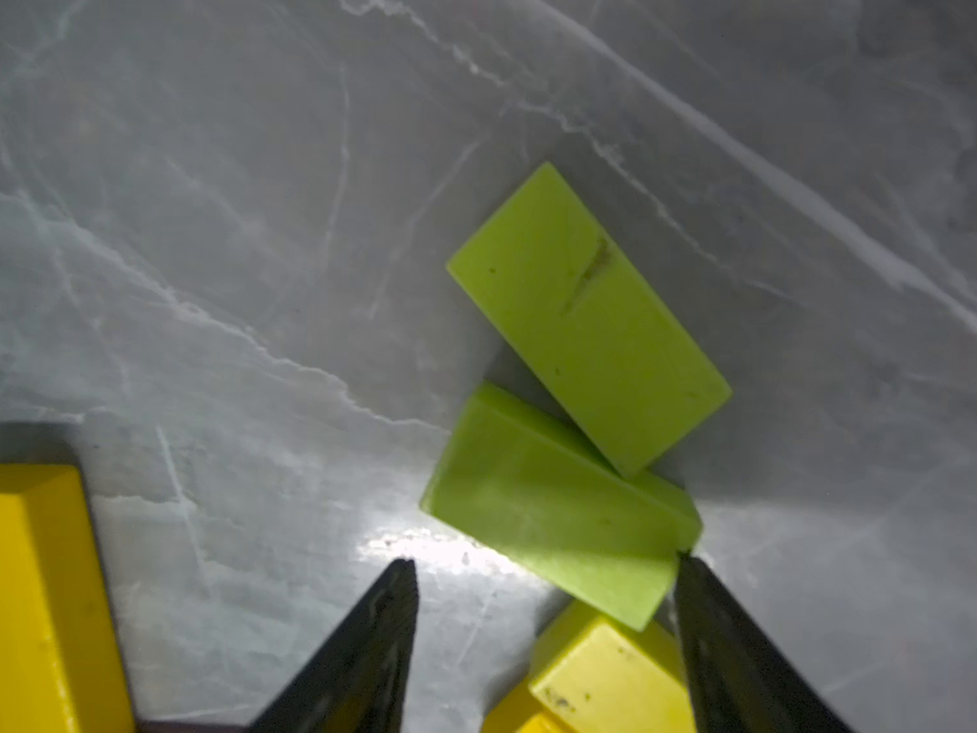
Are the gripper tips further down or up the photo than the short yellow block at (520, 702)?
up
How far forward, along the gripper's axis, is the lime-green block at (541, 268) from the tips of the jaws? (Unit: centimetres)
3
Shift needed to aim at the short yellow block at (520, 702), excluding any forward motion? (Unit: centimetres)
left: 0 and down: 5
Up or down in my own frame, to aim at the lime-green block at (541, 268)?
up
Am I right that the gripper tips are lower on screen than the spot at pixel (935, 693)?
no
